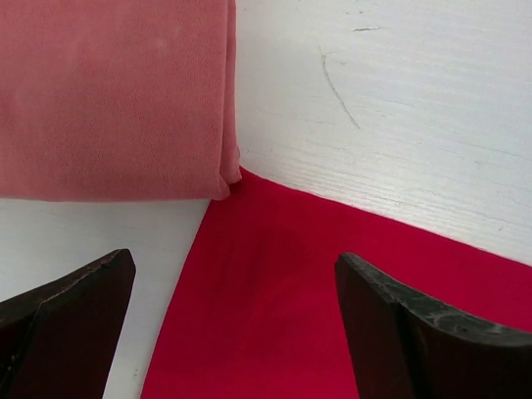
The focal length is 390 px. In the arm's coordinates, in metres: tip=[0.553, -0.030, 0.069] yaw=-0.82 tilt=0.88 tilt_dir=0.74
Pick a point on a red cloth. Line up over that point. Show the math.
Red cloth: pixel (250, 370)
Going straight down, the gripper lands at: (235, 250)
Offset right in the image ≈ 0.007 m
Offset up in the image ≈ -0.063 m
Image right, in the arm's axes = (cos(yaw), sin(yaw)) = (cos(-0.82), sin(-0.82)) = (0.682, -0.731)
Image up, in the arm's axes = (-sin(yaw), cos(yaw)) = (0.731, 0.682)
Move = offset right * image right + offset up * image up = 0.007 * (0.682, -0.731) + (-0.063) * (0.731, 0.682) = (-0.041, -0.048) m
New position = tip + move = (0.553, -0.030) + (-0.041, -0.048) = (0.512, -0.078) m
Length of the move = sqrt((-0.041)^2 + (-0.048)^2) = 0.063 m
Already lined up (within 0.02 m)? 0.063 >= 0.02, so no
